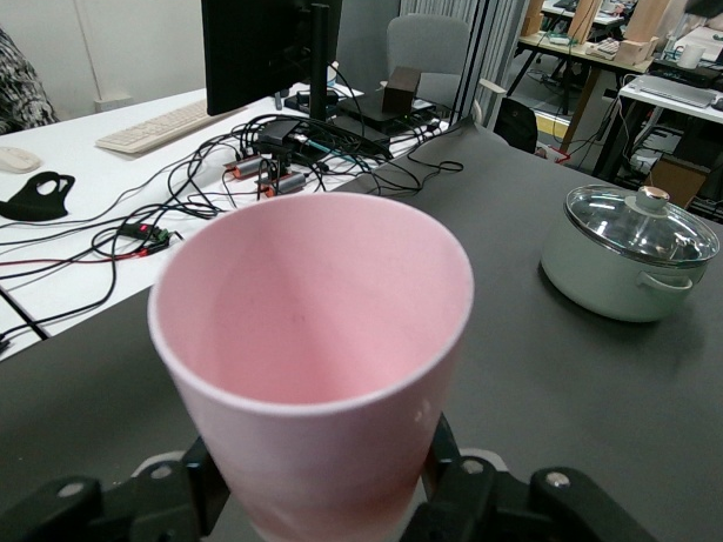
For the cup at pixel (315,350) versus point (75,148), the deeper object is point (75,148).
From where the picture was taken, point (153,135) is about 43.1 inches away.
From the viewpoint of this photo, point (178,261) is 4.1 inches away.
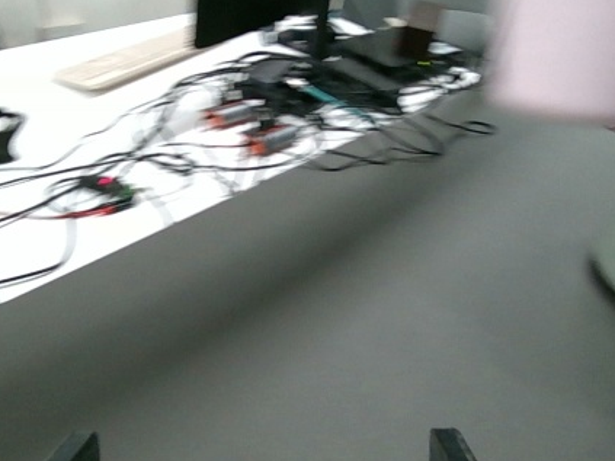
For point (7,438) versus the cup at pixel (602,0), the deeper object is point (7,438).
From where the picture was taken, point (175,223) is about 31.1 inches away.
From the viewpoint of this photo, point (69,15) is 89.0 inches away.
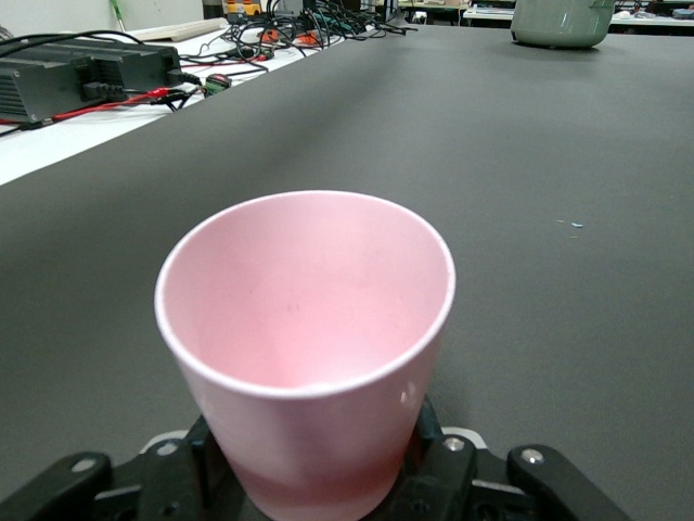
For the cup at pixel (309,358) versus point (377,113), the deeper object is point (377,113).
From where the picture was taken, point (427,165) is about 15.1 inches away.
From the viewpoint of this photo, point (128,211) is 11.8 inches away.
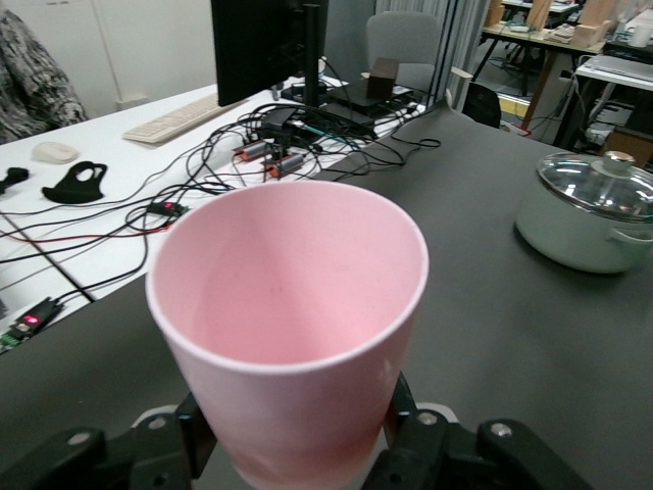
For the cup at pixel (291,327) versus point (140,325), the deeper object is point (140,325).
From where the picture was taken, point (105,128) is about 44.0 inches away.
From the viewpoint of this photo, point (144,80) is 86.8 inches away.
